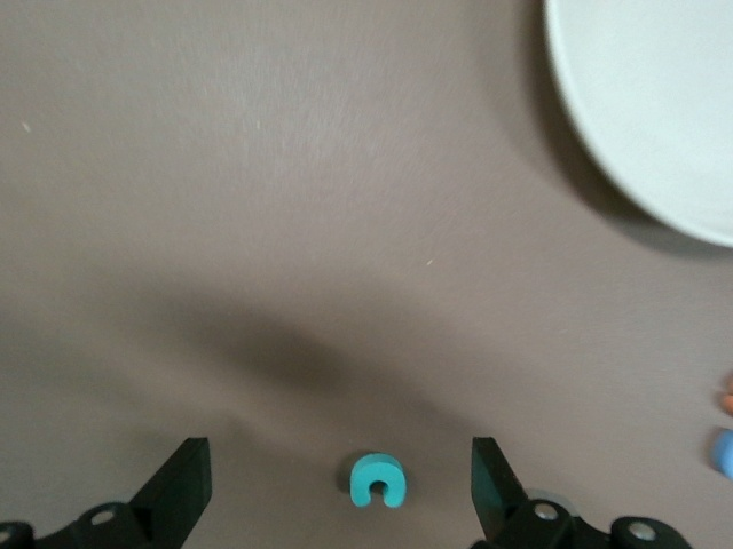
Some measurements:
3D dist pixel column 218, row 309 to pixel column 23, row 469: 4.2 inches.
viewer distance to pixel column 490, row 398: 7.9 inches.
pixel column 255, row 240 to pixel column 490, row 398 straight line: 4.9 inches.
